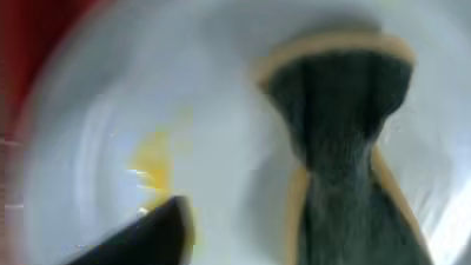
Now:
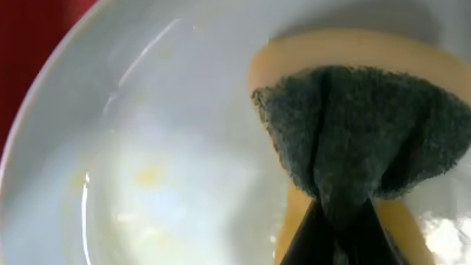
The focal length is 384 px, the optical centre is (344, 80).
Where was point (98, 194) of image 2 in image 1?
[105, 168]
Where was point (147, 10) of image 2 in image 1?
[143, 18]
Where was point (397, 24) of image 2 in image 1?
[326, 18]
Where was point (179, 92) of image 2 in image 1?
[167, 80]
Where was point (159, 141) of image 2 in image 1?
[153, 121]
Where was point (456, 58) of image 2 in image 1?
[374, 41]
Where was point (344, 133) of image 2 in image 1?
moved
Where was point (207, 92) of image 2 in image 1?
[189, 79]
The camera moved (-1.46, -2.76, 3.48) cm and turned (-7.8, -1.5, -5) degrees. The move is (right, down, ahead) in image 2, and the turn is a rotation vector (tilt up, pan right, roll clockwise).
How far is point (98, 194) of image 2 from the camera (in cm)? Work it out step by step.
Same point in image 1: (105, 168)
Lens distortion: small
With the camera's turn undone = (105, 168) rotated by (7.8, 1.5, 5) degrees = (119, 94)
Parallax in y = 94 - 194 = -100 px
Pixels from centre = 94 - 80 = 14 px
Depth = (focal length * move down - pixels from centre * move ahead) / parallax = (384 * (-2.76) - 14 * 3.48) / (-100) = (-1059.84 - 48.72) / (-100) = -1108.56 / (-100) = 11.1 cm
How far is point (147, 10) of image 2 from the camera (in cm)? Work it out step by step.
Same point in image 1: (143, 18)
Lens distortion: small
With the camera's turn undone = (143, 18) rotated by (7.8, 1.5, 5) degrees = (157, -53)
Parallax in y = -53 - 10 = -63 px
Pixels from centre = -53 - 80 = -133 px
Depth = (focal length * move down - pixels from centre * move ahead) / parallax = (384 * (-2.76) - (-133) * 3.48) / (-63) = (-1059.84 - (-462.84)) / (-63) = -597 / (-63) = 9.5 cm
